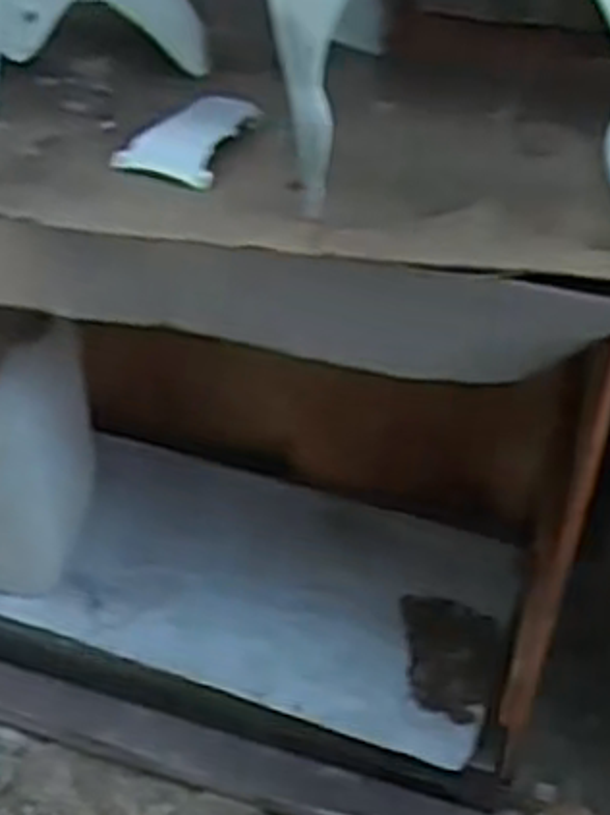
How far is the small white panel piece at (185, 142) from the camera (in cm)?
131.1
